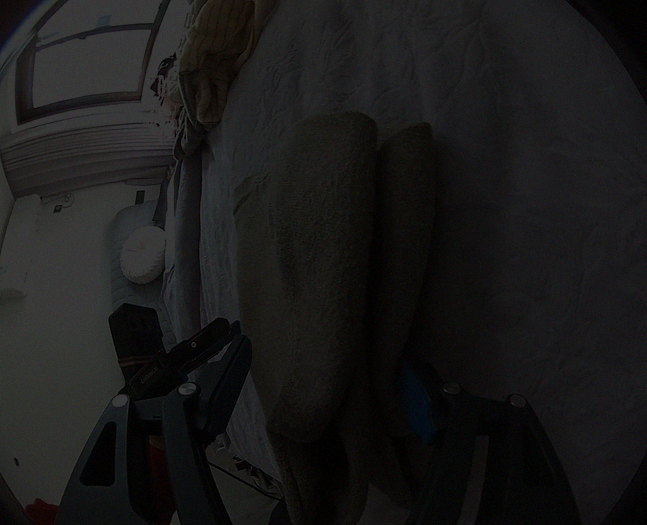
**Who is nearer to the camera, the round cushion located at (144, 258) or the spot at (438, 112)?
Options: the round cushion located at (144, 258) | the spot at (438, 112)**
the spot at (438, 112)

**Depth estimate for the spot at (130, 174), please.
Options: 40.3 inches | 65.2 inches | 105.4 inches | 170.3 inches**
65.2 inches

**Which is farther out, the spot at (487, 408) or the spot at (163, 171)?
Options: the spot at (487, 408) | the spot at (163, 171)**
the spot at (163, 171)

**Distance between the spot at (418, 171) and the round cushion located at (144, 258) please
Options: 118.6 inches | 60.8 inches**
60.8 inches

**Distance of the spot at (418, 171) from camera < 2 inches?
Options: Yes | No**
No

